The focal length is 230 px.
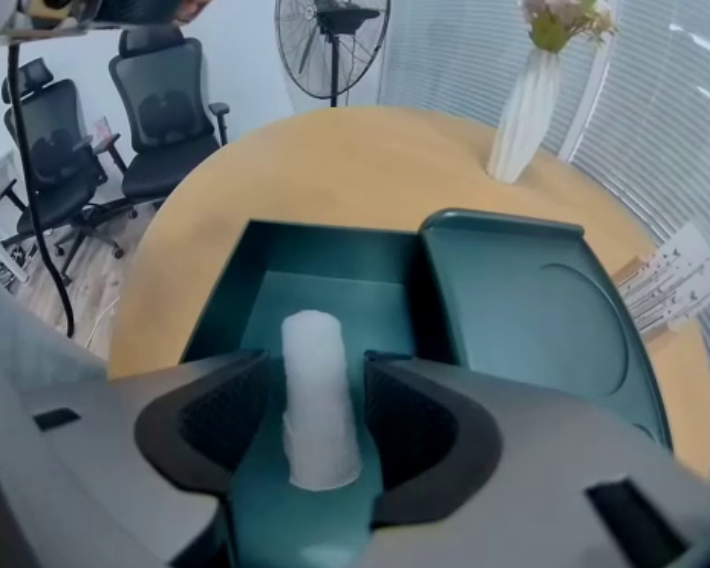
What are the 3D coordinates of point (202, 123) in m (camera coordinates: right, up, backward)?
(-0.885, 0.935, -0.961)

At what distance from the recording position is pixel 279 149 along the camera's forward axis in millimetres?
316

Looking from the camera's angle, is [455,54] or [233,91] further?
[233,91]

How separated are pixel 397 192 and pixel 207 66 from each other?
1493 mm

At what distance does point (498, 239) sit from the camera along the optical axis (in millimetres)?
131

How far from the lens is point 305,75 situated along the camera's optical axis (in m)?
0.875

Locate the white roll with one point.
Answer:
[315, 345]

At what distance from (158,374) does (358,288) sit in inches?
5.46

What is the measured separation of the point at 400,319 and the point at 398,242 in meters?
0.057

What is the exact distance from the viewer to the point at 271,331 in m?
0.154

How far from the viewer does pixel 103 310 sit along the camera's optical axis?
0.795m

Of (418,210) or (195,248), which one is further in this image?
(418,210)

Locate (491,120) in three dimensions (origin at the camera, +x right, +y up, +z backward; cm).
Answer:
(53.4, 56.8, -67.6)

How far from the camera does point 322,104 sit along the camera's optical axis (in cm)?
119.2

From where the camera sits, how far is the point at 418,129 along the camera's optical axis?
0.439 m

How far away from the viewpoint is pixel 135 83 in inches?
22.77

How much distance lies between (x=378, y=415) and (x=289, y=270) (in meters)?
0.119

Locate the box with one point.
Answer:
[311, 250]

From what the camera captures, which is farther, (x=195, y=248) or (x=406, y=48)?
(x=406, y=48)
